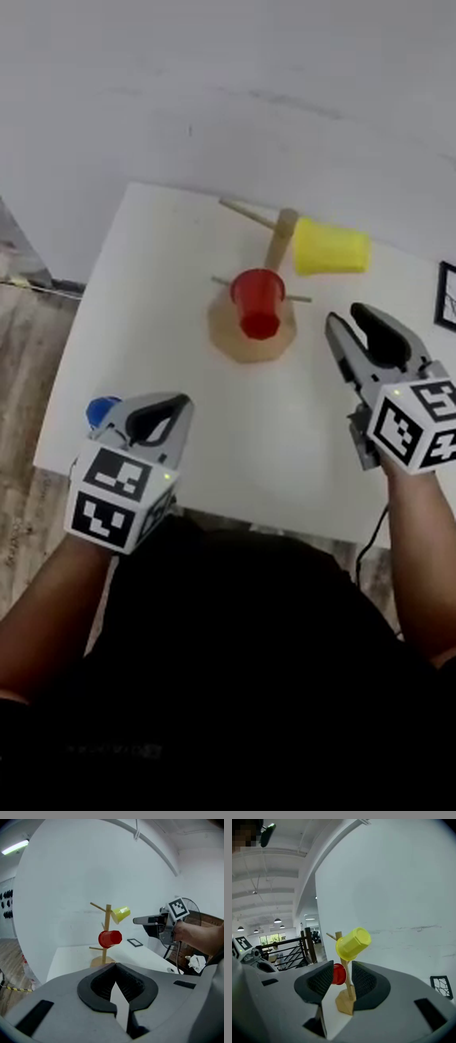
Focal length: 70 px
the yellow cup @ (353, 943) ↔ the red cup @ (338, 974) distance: 12.2cm.
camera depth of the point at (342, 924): 58.9cm.
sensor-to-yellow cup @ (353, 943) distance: 13.5cm.
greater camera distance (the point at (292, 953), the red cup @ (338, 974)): The point at (292, 953).
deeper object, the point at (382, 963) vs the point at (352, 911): The point at (352, 911).
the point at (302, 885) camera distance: 137.5cm.
